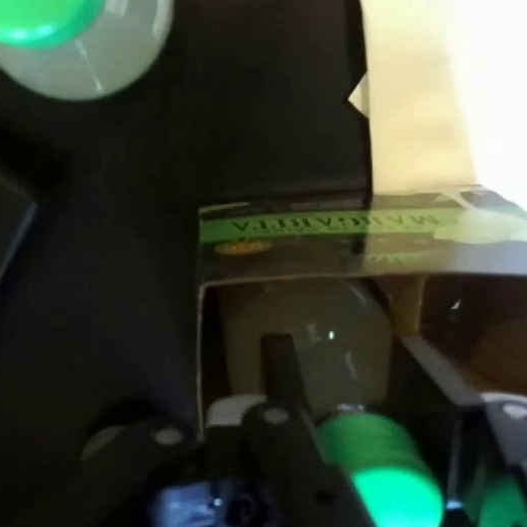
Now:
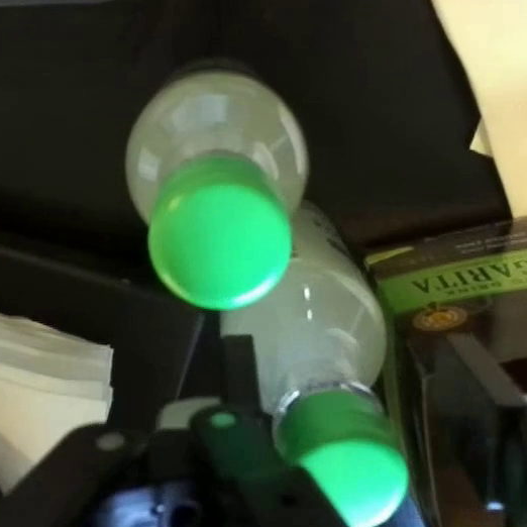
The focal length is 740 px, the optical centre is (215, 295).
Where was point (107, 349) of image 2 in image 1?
out of view
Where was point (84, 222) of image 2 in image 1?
out of view
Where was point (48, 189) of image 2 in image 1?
out of view
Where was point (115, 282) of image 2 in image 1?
out of view
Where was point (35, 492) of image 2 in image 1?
on the gripper
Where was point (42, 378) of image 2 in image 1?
out of view
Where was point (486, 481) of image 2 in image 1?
on the gripper
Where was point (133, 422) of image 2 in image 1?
out of view
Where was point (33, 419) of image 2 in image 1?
out of view
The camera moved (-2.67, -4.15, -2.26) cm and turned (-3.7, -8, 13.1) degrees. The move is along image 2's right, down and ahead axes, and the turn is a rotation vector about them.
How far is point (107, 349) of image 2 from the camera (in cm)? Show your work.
Same point in image 1: out of view, so can't triangulate
Depth ≈ 26.9 cm
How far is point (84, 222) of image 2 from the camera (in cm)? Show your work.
Same point in image 1: out of view, so can't triangulate
Depth ≈ 30.0 cm
